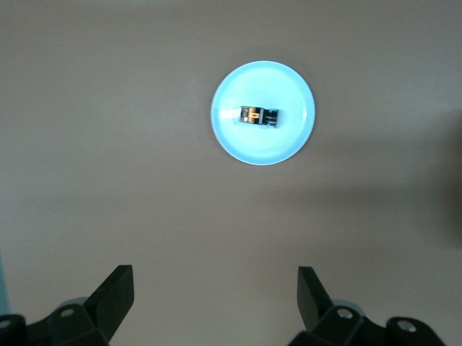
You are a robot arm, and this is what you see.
Question: lateral offset of the blue plate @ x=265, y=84 from the gripper fingers? Round it. Reply in plain English.
Answer: Probably 7 cm to the right.

Question: How much further along its pointing direction must the tool tip go to reach the level of the blue plate? Round it. Reply in plain English.
Answer: 36 cm along the approach axis.

